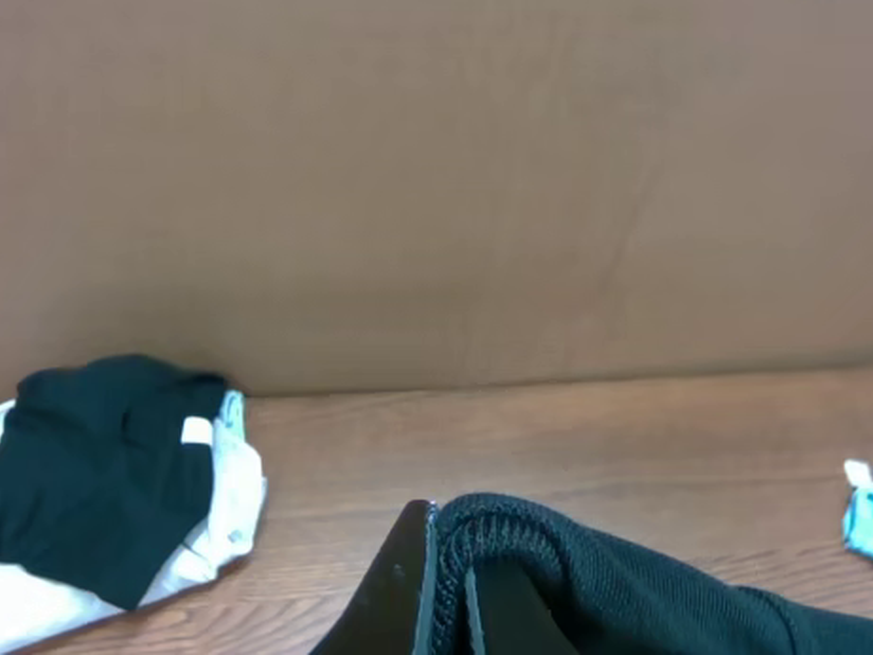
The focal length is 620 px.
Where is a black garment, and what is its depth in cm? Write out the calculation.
Location: (86, 500)
Edges: (57, 579), (120, 357)
Size in the image = √((120 − 57)² + (579 − 357)²) = 231 px
Physical size ≈ 22.4 cm
Distance = focal length × physical size / size in the image = 620 × 22.4 / 231 = 60.1 cm
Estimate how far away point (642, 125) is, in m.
0.531
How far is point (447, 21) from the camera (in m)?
0.433
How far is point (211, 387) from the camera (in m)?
0.677
